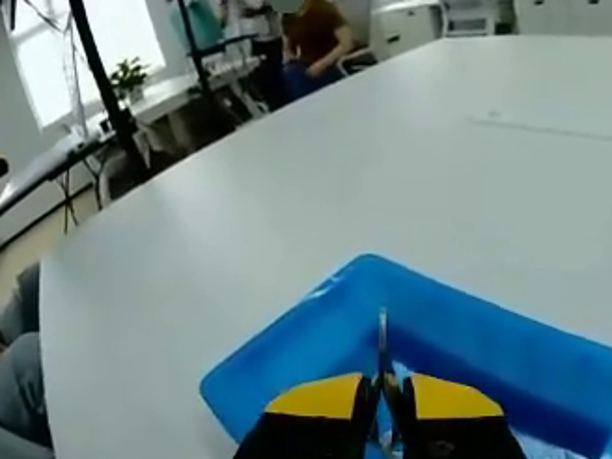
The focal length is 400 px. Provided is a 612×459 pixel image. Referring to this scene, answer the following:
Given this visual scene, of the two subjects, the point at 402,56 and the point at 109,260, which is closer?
the point at 109,260

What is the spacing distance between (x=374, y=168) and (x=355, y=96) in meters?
0.340

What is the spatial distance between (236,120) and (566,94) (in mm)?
2201

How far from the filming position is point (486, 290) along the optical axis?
0.234 meters

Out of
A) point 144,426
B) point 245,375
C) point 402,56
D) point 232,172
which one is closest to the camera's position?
point 245,375

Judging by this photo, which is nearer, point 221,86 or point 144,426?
point 144,426

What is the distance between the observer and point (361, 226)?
34.6cm

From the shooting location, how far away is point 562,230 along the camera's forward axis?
247 mm

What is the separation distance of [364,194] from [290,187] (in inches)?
4.16

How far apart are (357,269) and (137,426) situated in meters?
0.190

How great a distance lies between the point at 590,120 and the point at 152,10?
4446mm

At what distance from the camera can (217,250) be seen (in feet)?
1.294

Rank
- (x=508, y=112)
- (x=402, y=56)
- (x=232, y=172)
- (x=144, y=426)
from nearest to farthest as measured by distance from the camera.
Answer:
1. (x=144, y=426)
2. (x=508, y=112)
3. (x=232, y=172)
4. (x=402, y=56)

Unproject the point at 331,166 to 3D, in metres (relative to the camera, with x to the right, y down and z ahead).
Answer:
(0.030, -0.076, 0.474)

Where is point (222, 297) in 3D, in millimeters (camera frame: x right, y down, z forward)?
(-71, 58, 325)

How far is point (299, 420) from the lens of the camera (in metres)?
0.079

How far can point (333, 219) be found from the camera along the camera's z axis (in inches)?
14.56

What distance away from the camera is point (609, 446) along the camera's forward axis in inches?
3.49

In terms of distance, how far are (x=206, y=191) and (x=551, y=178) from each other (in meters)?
0.434

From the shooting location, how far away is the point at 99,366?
296 mm

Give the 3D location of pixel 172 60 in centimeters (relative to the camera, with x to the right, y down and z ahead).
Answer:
(-155.2, -179.2, 390.8)

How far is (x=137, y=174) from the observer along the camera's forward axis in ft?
2.854
